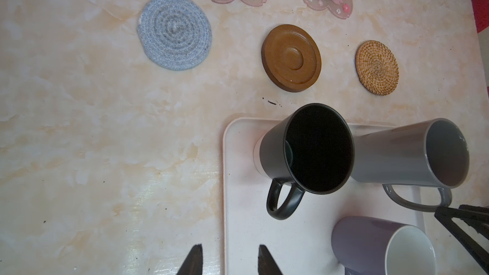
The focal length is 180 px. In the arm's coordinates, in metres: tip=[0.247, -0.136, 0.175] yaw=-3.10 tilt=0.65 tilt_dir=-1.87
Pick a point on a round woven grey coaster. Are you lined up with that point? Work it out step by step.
Round woven grey coaster: pixel (174, 30)
Going straight down, the gripper lands at: (198, 206)
Gap right in the picture ≈ -0.040 m
Gap up in the picture ≈ 0.235 m
Picture right, in the arm's axes = (cos(yaw), sin(yaw)) = (cos(-3.10), sin(-3.10)) = (-0.999, -0.042)
Picture up, in the arm's axes = (-sin(yaw), cos(yaw)) = (0.042, -0.999)
Move = gap right * picture right + gap up * picture up = -0.040 * (-0.999, -0.042) + 0.235 * (0.042, -0.999) = (0.050, -0.233) m
Target = tip + move = (0.247, -0.136) + (0.050, -0.233) = (0.297, -0.369) m
Distance to move = sqrt(0.050^2 + (-0.233)^2) = 0.238 m
Lined up (within 0.02 m)? 0.238 >= 0.02, so no
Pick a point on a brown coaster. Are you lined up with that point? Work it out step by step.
Brown coaster: pixel (291, 55)
Going straight down, the gripper lands at: (198, 206)
Gap right in the picture ≈ 0.152 m
Gap up in the picture ≈ 0.230 m
Picture right, in the arm's axes = (cos(yaw), sin(yaw)) = (cos(-3.10), sin(-3.10)) = (-0.999, -0.042)
Picture up, in the arm's axes = (-sin(yaw), cos(yaw)) = (0.042, -0.999)
Move = gap right * picture right + gap up * picture up = 0.152 * (-0.999, -0.042) + 0.230 * (0.042, -0.999) = (-0.142, -0.236) m
Target = tip + move = (0.247, -0.136) + (-0.142, -0.236) = (0.105, -0.372) m
Distance to move = sqrt((-0.142)^2 + (-0.236)^2) = 0.275 m
Lined up (within 0.02 m)? 0.275 >= 0.02, so no
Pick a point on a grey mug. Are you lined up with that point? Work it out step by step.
Grey mug: pixel (383, 251)
Going straight down, the gripper lands at: (198, 206)
Gap right in the picture ≈ 0.211 m
Gap up in the picture ≈ -0.046 m
Picture right, in the arm's axes = (cos(yaw), sin(yaw)) = (cos(-3.10), sin(-3.10)) = (-0.999, -0.042)
Picture up, in the arm's axes = (-sin(yaw), cos(yaw)) = (0.042, -0.999)
Move = gap right * picture right + gap up * picture up = 0.211 * (-0.999, -0.042) + (-0.046) * (0.042, -0.999) = (-0.213, 0.037) m
Target = tip + move = (0.247, -0.136) + (-0.213, 0.037) = (0.034, -0.099) m
Distance to move = sqrt((-0.213)^2 + 0.037^2) = 0.216 m
Lined up (within 0.02 m)? 0.216 >= 0.02, so no
